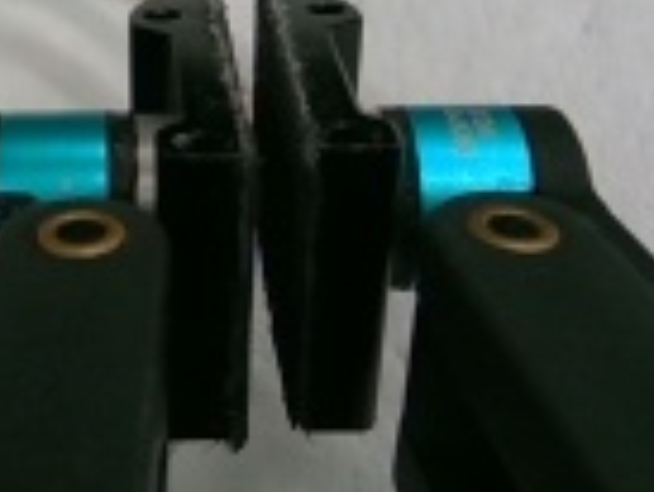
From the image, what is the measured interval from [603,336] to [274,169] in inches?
1.52

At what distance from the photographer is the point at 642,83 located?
131mm

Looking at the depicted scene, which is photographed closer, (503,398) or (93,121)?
(503,398)

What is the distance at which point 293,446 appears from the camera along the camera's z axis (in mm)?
117

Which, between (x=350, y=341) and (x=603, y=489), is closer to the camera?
(x=603, y=489)

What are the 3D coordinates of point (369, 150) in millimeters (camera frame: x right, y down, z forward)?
(3, -8, 84)

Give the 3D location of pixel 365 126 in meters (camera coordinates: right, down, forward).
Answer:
(0.003, -0.010, 0.086)

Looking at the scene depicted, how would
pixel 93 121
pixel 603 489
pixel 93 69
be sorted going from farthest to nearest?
pixel 93 69 > pixel 93 121 > pixel 603 489

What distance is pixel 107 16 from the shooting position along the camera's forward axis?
5.51 inches

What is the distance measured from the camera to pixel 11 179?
8.5 centimetres

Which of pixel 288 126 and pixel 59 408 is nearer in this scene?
pixel 59 408

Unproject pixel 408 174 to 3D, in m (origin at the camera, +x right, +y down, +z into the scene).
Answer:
(0.006, -0.006, 0.088)

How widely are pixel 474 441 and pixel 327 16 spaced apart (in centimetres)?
4.4

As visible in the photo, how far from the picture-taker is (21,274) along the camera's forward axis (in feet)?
0.22

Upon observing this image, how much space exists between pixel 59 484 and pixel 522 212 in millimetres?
41

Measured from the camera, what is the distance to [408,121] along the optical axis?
0.298 feet

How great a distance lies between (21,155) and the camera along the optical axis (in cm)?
8.6

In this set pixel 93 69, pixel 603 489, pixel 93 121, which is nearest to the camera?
pixel 603 489

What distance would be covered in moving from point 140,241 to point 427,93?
0.07m

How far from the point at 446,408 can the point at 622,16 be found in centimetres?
7.4

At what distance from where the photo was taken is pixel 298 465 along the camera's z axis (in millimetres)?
116

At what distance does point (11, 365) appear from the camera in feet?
0.20
